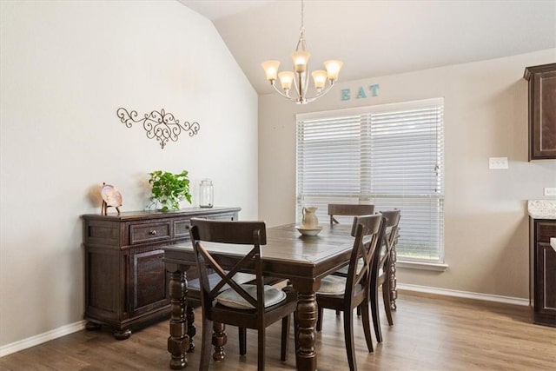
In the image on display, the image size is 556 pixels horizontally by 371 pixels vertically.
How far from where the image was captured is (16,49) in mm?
2574

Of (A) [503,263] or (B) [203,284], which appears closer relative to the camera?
(B) [203,284]

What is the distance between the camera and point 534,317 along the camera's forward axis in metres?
3.08

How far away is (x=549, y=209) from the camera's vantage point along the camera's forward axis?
11.1ft

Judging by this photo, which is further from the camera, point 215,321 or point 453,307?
point 453,307

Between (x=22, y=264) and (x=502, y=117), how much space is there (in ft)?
14.5

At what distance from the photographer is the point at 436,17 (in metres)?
3.48

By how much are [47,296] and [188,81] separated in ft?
8.09

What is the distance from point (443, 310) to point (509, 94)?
2.23 meters

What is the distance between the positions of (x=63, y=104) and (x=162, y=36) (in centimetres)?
130

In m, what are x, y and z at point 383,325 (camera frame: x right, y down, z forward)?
(0.88, 1.17, 3.03)

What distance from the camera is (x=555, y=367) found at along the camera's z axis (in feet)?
7.60

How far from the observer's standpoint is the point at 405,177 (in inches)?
163

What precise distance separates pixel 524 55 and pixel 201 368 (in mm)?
3986

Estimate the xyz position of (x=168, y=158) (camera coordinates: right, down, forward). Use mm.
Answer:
(-1133, -278, 3738)

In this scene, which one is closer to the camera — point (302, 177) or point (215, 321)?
point (215, 321)

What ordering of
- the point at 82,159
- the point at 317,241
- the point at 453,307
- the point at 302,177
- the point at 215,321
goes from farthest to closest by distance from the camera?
the point at 302,177 → the point at 453,307 → the point at 82,159 → the point at 317,241 → the point at 215,321

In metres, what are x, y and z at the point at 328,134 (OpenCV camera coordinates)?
(0.65, -0.66, 4.67)

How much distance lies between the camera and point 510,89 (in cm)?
362

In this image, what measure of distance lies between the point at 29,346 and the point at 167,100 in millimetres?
2410

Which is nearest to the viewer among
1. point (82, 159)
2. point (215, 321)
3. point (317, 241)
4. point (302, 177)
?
point (215, 321)

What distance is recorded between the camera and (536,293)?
3.07 meters

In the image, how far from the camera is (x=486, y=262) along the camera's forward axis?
3.72m
